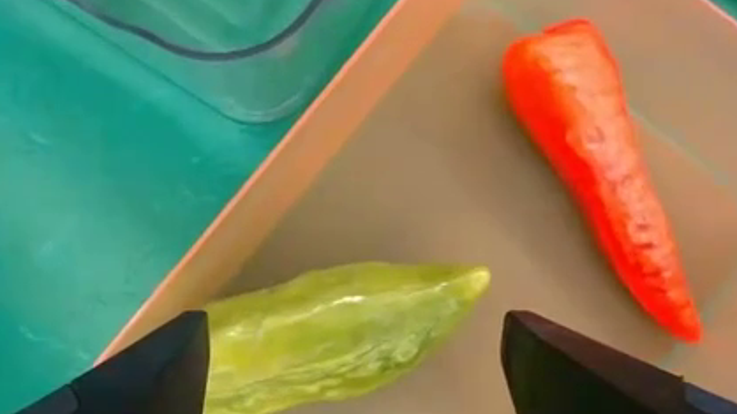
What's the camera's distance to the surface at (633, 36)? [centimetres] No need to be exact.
approx. 24 centimetres

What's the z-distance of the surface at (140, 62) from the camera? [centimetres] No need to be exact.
approx. 26 centimetres

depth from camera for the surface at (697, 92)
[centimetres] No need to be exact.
approx. 24 centimetres

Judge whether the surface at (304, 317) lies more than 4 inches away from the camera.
yes

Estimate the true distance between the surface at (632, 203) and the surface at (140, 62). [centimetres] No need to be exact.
approx. 22 centimetres

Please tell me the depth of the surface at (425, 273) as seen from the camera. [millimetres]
approx. 220 millimetres

